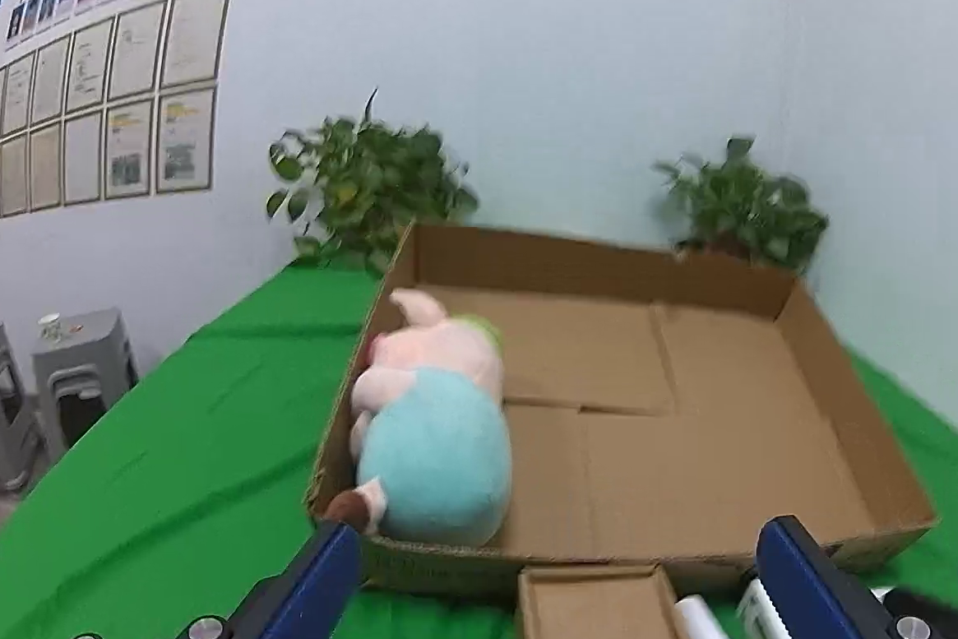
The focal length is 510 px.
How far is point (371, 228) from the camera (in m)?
0.98
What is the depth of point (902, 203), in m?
0.82
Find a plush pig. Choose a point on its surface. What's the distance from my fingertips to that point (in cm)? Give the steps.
Where the fingertips would meet: pixel (554, 506), depth ≈ 13.1 cm
Plush pig: pixel (430, 442), depth ≈ 26.6 cm
Forward = object depth - fingertip depth = 26.6 - 13.1 = 13.5 cm
Right of the fingertips ≈ -6.7 cm
Down from the fingertips ≈ 0.2 cm
Straight-line distance = √(forward² + right² + down²) = √(13.5² + (-6.7)² + 0.2²) = 15.1 cm
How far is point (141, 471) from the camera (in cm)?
32.5
